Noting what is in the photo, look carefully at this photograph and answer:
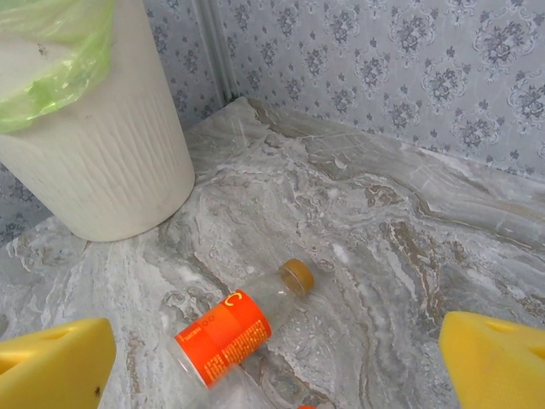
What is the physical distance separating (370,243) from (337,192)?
0.104 metres

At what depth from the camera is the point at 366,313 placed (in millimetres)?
353

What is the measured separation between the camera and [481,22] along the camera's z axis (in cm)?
40.9

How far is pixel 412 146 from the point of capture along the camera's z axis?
544mm

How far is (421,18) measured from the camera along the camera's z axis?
450 millimetres

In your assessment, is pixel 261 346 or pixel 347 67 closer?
pixel 261 346

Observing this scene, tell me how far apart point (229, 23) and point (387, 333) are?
2.158 ft

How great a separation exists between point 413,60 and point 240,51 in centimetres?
38.1

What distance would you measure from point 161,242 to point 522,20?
1.738 feet

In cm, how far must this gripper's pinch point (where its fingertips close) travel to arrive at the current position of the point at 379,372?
26.7

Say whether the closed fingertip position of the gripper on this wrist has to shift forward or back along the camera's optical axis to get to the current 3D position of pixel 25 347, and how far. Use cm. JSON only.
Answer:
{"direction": "back", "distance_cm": 2.0}

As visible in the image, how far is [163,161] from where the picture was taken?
0.459 metres

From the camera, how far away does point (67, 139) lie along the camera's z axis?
356 mm

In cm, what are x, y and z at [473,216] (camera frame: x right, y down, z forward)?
(25.7, 1.5, 42.4)

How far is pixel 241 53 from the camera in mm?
722

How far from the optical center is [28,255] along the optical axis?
49.4 cm

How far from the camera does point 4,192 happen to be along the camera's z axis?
546 millimetres

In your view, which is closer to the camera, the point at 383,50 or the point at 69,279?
the point at 69,279

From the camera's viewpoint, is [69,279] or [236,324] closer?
[236,324]

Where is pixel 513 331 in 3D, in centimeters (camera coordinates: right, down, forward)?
(5.5, 2.9, 7.6)

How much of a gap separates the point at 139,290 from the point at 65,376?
0.371 metres

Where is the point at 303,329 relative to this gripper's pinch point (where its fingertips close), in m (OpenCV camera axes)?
(0.031, 0.096, 0.258)

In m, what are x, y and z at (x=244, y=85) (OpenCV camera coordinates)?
(-0.068, -0.280, 0.779)

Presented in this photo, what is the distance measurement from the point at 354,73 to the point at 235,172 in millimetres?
266

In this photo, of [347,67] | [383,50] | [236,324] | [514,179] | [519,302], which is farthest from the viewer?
[347,67]

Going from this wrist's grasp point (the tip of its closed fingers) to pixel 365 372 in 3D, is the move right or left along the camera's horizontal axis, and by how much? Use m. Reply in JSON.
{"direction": "right", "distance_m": 0.086}

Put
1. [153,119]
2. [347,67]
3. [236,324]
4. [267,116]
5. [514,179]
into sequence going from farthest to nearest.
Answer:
[267,116] → [347,67] → [514,179] → [153,119] → [236,324]
